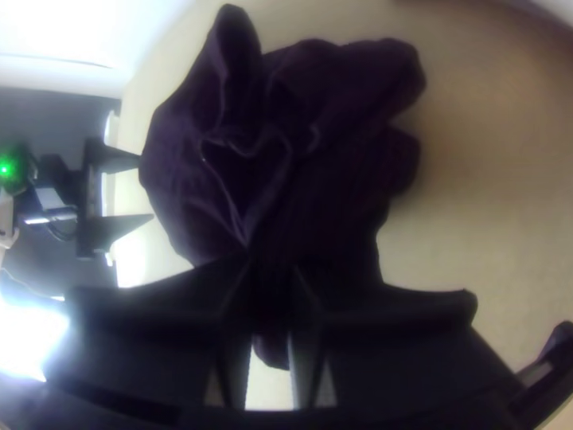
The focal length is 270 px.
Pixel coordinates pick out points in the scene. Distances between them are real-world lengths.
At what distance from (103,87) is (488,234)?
1.780 meters

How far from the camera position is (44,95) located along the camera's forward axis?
1.099 meters

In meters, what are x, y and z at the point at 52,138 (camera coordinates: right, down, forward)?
(-1.452, -0.428, 1.186)

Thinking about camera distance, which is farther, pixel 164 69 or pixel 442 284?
pixel 164 69

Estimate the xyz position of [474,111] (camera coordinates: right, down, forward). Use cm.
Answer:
(10.3, -5.2, 11.4)

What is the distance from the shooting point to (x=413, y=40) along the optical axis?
13.2 centimetres

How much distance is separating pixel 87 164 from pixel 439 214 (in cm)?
37.3

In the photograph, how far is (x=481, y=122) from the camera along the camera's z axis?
112 mm

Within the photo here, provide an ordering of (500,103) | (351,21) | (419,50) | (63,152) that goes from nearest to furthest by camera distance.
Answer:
(500,103) → (419,50) → (351,21) → (63,152)

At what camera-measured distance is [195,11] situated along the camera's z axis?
0.344 m

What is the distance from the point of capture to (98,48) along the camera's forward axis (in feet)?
2.462

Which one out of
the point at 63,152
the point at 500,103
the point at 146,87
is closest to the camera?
the point at 500,103

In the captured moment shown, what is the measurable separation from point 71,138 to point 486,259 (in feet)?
6.303

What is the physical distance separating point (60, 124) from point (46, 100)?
20.8cm

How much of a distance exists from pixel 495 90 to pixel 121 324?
177 mm

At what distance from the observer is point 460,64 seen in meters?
0.114

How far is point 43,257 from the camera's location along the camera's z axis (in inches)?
39.03

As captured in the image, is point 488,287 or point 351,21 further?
point 351,21

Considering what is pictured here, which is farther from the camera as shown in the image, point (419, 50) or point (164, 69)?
point (164, 69)

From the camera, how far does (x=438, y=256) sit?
0.447ft

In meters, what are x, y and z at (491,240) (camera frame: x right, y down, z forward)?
(0.107, 0.017, 0.114)

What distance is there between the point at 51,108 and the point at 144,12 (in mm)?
1205

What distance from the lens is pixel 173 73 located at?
15.46 inches
